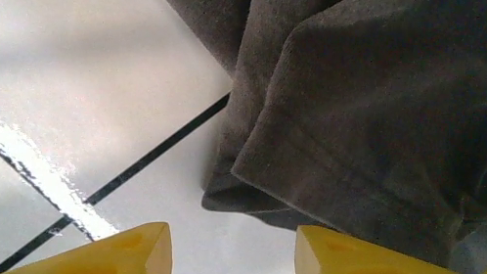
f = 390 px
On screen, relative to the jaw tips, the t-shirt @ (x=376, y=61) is higher.
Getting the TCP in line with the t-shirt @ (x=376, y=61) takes 5.0 cm to the right and 2.6 cm up.
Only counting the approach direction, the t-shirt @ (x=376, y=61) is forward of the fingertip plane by 5.7 cm.
